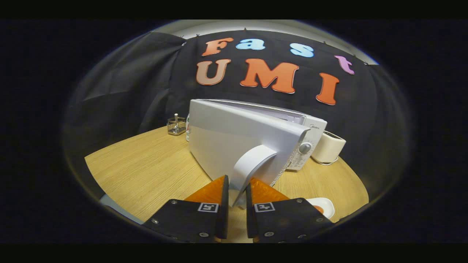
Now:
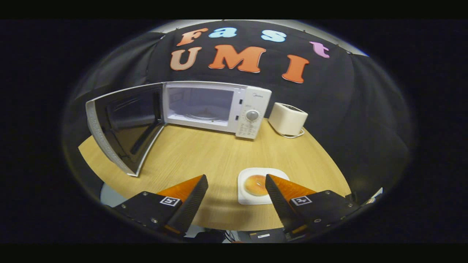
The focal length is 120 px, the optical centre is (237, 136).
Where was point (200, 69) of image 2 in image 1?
[230, 85]
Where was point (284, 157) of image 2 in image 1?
[327, 188]
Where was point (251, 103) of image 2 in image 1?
[305, 133]
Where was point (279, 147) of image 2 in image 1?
[321, 177]
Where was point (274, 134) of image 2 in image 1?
[312, 162]
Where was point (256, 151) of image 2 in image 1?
[304, 184]
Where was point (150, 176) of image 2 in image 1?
hidden
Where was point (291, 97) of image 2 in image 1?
hidden
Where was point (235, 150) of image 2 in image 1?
[284, 184]
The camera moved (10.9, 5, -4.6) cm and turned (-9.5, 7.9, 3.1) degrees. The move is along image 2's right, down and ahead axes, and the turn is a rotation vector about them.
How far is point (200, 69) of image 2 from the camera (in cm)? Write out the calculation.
Match in image 1: (230, 85)
Lens distortion: too large to triangulate
Estimated depth ≈ 74.9 cm
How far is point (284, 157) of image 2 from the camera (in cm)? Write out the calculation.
Match in image 1: (327, 188)
Lens distortion: too large to triangulate
Estimated depth ≈ 39.1 cm
